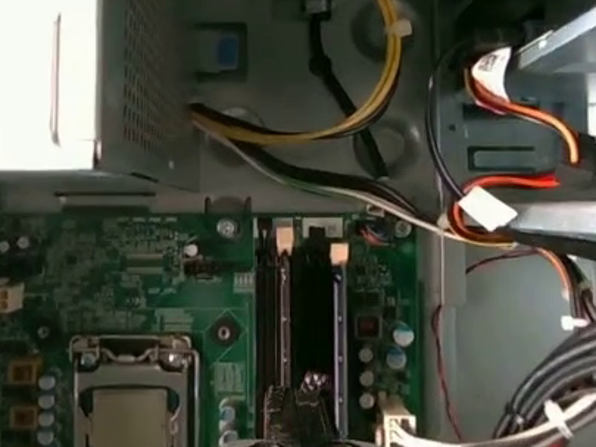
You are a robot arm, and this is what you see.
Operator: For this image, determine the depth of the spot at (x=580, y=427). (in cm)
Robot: Close to 19.2cm.
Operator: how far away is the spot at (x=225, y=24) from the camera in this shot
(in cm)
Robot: About 25.1cm from the camera.
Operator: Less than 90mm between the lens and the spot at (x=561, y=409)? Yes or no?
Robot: no
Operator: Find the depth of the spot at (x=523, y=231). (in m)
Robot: It's about 0.182m away.
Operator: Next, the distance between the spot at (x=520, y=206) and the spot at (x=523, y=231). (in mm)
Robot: Close to 9mm.
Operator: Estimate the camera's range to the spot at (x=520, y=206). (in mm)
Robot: The camera is 177mm from the spot at (x=520, y=206).
